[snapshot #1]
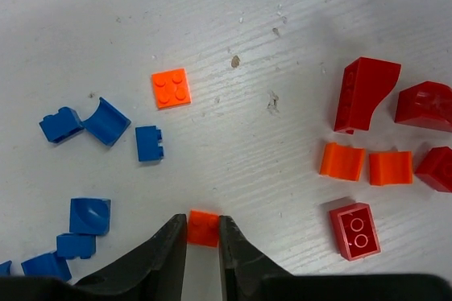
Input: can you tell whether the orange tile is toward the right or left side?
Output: right
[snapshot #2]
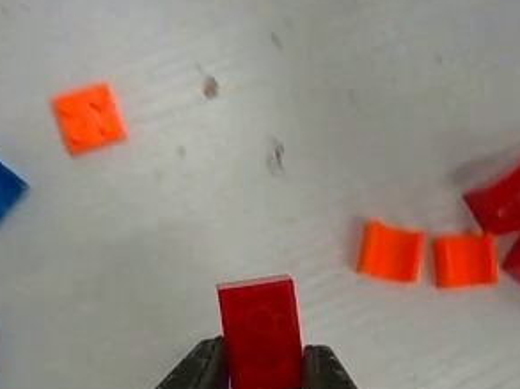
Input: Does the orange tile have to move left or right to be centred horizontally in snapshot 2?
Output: right
